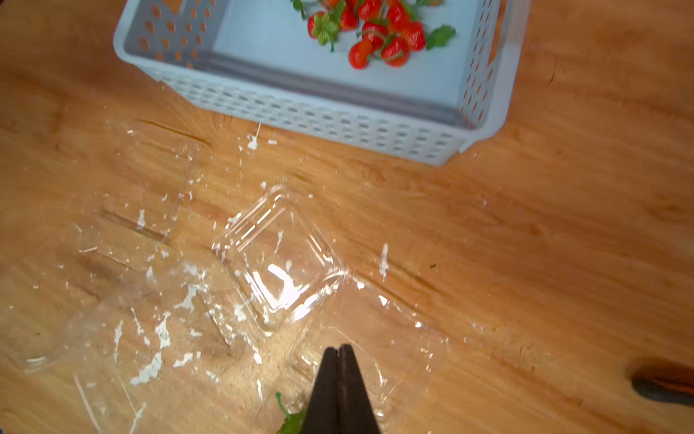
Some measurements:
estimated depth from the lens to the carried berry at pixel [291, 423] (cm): 23
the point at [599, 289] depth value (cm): 22
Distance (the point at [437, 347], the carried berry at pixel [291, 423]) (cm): 14
